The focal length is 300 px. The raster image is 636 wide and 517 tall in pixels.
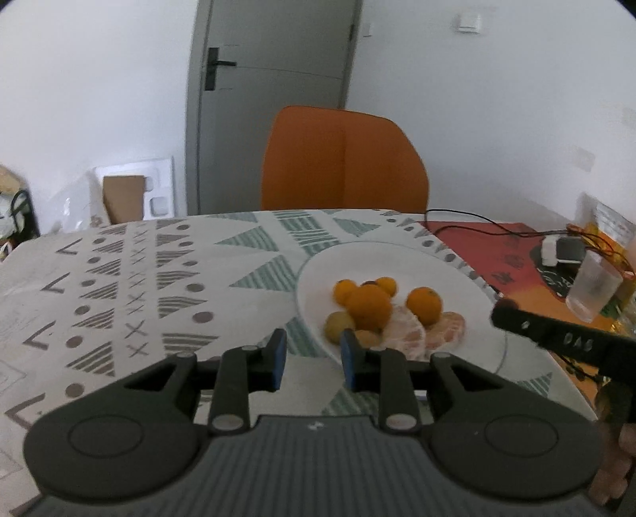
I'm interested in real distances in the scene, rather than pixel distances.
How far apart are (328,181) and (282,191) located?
15.3 centimetres

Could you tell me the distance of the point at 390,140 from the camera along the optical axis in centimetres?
76.5

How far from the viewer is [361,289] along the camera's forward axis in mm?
261

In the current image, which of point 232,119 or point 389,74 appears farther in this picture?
point 232,119

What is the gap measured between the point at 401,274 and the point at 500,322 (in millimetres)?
152

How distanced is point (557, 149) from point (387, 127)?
0.520m

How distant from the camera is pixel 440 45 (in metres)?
0.864

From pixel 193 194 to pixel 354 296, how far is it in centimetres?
153.7

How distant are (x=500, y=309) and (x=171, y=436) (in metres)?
0.230

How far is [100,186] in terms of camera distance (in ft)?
4.076

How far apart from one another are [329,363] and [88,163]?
5.521 ft

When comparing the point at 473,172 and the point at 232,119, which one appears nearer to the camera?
the point at 473,172

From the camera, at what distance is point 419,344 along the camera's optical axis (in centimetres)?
23.5

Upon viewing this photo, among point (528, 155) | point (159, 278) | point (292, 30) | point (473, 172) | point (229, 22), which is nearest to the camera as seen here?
point (159, 278)

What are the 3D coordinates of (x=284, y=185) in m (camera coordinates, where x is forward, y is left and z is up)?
(0.641, 0.069, 0.179)

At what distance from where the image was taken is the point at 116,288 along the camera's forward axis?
26.5cm

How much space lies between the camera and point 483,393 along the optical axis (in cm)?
6.4

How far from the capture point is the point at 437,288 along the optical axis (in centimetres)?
32.0

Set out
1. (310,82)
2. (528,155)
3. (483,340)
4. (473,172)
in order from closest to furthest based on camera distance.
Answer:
(483,340) < (528,155) < (473,172) < (310,82)

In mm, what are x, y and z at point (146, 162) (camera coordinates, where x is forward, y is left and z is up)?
(1316, 897, 545)

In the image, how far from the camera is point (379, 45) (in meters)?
1.192

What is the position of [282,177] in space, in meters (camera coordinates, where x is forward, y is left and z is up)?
(0.634, 0.074, 0.194)
